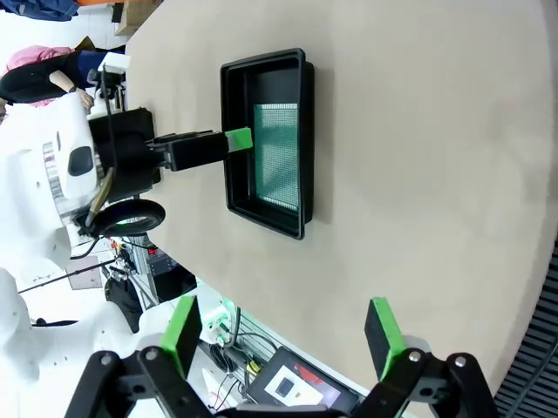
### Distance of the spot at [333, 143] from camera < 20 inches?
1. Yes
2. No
1

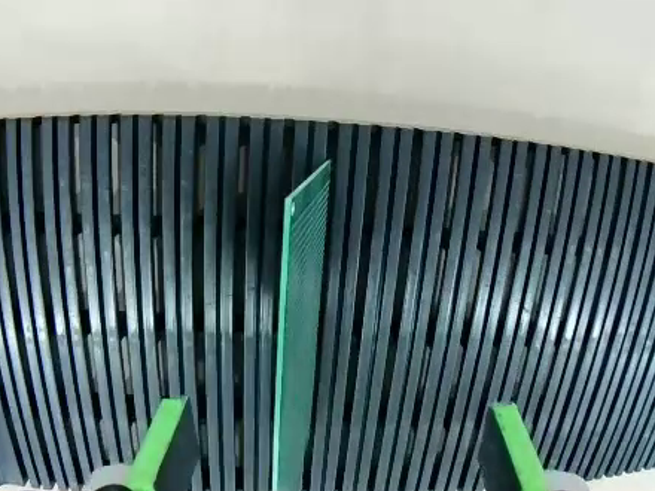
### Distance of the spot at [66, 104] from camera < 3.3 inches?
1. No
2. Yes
1

